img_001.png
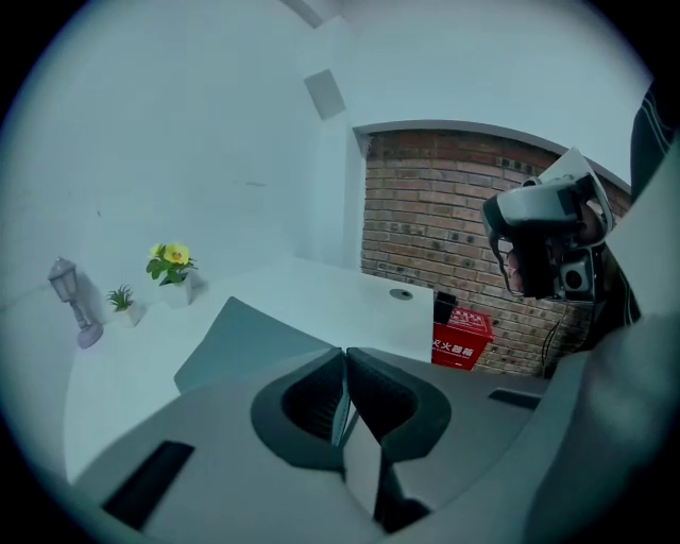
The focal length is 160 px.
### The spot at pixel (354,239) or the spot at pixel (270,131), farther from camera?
The spot at pixel (354,239).

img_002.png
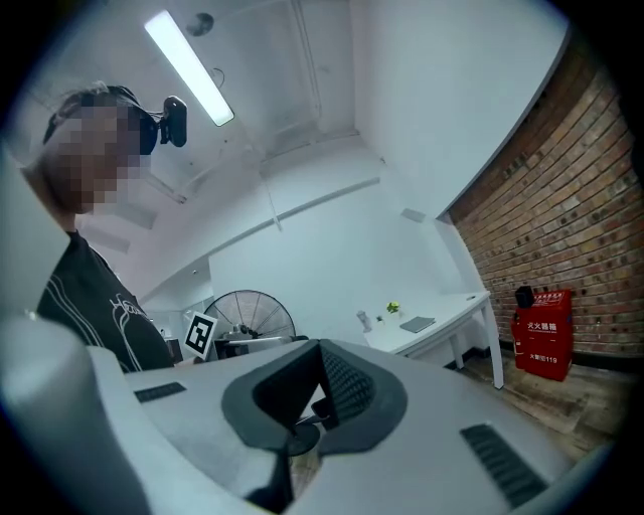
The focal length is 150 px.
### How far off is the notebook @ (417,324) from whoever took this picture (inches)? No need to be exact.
Around 31 in.

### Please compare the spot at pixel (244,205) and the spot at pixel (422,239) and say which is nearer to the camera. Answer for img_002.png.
The spot at pixel (422,239).

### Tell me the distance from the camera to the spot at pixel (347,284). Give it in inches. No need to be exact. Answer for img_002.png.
Around 52 in.

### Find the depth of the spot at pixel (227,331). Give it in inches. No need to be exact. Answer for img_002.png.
Around 8 in.

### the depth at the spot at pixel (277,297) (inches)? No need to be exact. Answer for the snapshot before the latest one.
Around 15 in.

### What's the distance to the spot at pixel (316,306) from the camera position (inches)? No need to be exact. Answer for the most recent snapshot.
Around 51 in.

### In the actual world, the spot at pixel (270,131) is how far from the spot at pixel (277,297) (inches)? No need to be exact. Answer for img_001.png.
Around 23 in.

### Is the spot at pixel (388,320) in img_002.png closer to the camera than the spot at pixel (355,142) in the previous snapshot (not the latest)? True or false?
False.

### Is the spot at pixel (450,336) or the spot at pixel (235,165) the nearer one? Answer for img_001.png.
The spot at pixel (235,165).

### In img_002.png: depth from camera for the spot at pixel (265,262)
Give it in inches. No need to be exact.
Around 58 in.

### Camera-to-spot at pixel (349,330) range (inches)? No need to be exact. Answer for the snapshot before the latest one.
Around 11 in.

